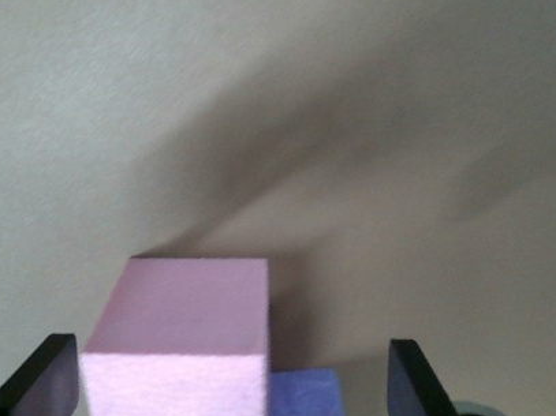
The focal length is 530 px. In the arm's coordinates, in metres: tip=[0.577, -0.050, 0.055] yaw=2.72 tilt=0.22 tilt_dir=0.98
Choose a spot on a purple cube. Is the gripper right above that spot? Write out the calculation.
Purple cube: at (183, 379)
Spot straight below the gripper: (236, 347)
Offset right in the image: about -0.017 m
Offset up in the image: about -0.009 m
Image right, in the arm's axes = (cos(yaw), sin(yaw)) = (cos(2.72), sin(2.72)) = (-0.912, 0.409)
Image up, in the arm's axes = (-sin(yaw), cos(yaw)) = (-0.409, -0.912)
Move = offset right * image right + offset up * image up = -0.017 * (-0.912, 0.409) + (-0.009) * (-0.409, -0.912) = (0.019, 0.001) m
New position = tip + move = (0.577, -0.050) + (0.019, 0.001) = (0.596, -0.049) m
Length of the move = sqrt(0.019^2 + 0.001^2) = 0.019 m
Lined up (within 0.02 m)? 0.019 < 0.02, so yes
